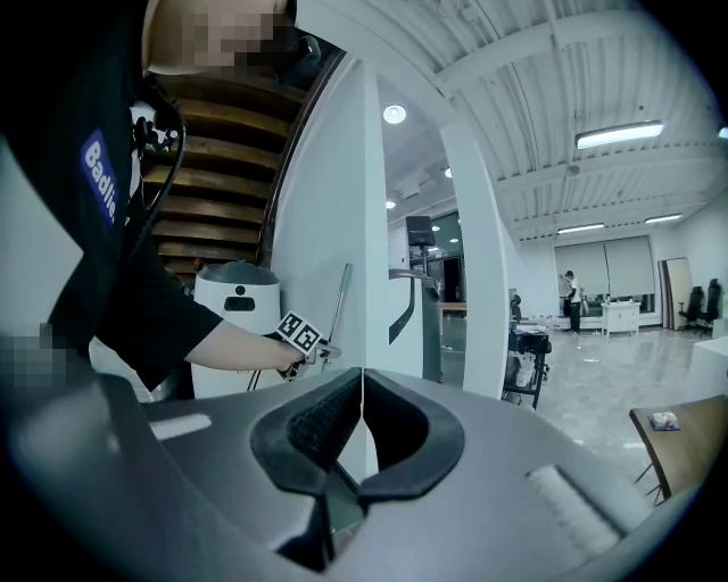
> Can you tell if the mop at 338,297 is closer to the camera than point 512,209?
yes
